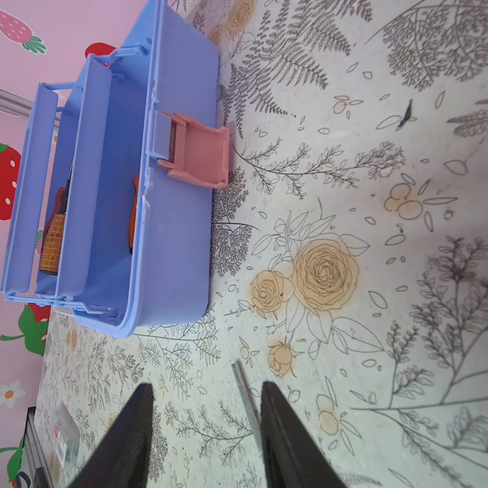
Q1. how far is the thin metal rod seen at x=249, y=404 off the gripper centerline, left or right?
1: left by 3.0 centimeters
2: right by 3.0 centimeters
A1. 2

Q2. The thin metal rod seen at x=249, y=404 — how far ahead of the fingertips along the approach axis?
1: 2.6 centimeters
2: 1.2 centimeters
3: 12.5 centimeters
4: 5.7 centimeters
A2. 4

